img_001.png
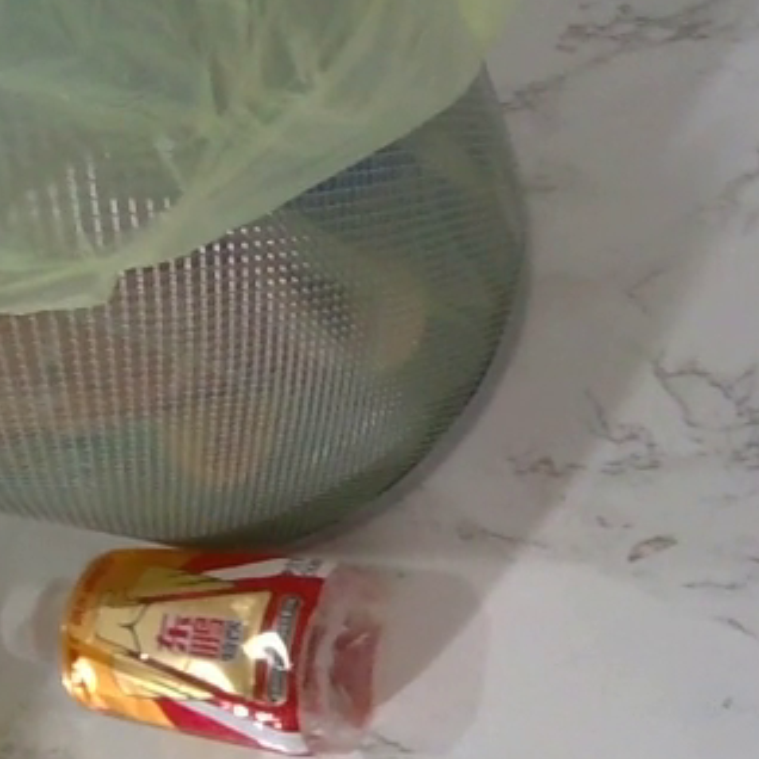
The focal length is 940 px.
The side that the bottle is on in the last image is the left.
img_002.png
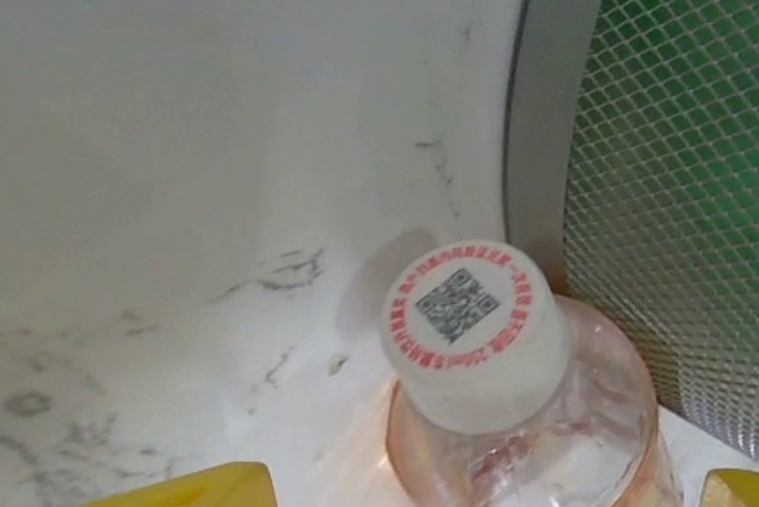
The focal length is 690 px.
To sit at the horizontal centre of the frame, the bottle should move left.
